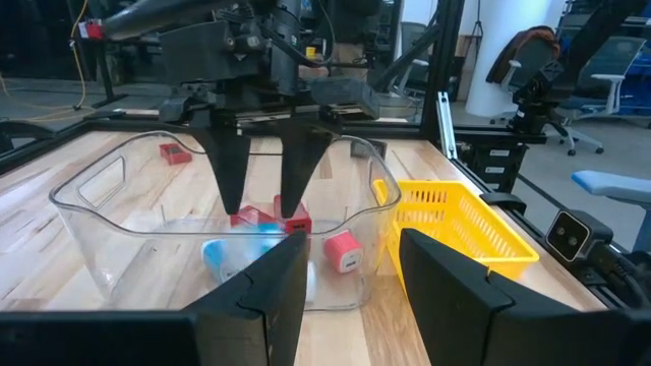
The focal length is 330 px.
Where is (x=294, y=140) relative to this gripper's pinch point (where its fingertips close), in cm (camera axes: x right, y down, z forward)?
(-3.5, -5.3, 13.8)

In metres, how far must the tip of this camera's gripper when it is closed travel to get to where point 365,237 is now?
0.146

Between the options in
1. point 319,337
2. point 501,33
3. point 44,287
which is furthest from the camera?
point 501,33

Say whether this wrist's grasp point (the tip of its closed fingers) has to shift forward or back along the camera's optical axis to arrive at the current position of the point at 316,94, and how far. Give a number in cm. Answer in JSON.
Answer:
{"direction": "forward", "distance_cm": 11.7}

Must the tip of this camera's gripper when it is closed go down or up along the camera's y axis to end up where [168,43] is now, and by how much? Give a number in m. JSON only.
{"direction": "up", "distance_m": 0.110}

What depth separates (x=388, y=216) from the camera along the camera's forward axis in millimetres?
248

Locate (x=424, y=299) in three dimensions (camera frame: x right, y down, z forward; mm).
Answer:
(25, 30, 86)

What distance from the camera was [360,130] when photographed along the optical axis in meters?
0.756

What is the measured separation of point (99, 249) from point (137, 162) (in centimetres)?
15.7

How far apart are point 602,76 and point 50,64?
6493mm

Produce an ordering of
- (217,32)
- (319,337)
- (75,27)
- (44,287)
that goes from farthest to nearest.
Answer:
(75,27)
(44,287)
(319,337)
(217,32)

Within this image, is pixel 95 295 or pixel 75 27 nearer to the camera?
pixel 95 295

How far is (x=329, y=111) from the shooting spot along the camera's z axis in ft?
0.764

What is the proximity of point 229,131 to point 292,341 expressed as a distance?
23.1cm

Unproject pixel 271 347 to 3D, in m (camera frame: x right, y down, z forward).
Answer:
(-0.010, 0.030, 0.060)

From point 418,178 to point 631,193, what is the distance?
48.9cm

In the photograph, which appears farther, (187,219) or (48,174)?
(48,174)

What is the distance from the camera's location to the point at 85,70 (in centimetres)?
422.9

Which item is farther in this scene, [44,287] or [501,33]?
[501,33]

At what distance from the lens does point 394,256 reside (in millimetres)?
334

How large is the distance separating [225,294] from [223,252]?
19.0cm

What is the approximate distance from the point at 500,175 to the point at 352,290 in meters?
0.680

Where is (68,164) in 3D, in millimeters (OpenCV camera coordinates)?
(-432, -38, 544)

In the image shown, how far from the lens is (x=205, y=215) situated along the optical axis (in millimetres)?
424

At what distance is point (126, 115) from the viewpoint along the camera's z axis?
29.73 inches

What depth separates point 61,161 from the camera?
0.551 metres

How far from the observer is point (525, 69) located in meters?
3.541
